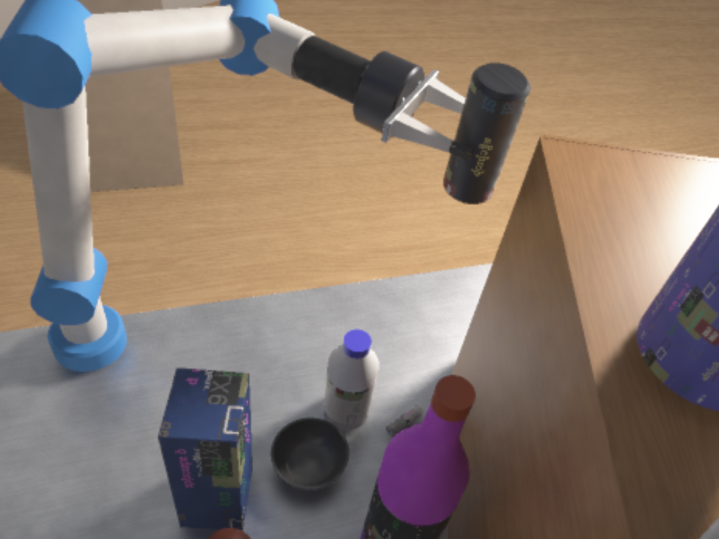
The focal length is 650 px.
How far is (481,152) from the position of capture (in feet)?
1.955

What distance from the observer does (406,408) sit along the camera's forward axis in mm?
799

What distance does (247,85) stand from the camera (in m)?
2.724

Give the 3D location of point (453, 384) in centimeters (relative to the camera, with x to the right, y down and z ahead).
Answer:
(6.9, 8.5, 46.8)

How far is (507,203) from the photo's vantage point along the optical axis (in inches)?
93.98

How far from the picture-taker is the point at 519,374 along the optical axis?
0.506 meters

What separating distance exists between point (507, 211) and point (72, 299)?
1875 millimetres

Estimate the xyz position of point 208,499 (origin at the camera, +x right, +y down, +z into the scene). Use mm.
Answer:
(-144, 221, 623)

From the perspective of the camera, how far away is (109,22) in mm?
553

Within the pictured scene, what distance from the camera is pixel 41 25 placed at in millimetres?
502

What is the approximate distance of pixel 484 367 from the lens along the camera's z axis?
0.623 metres

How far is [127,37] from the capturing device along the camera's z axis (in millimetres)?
560

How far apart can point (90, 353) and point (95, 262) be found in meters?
0.113

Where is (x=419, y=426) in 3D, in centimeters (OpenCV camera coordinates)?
(4.9, 12.8, 51.7)
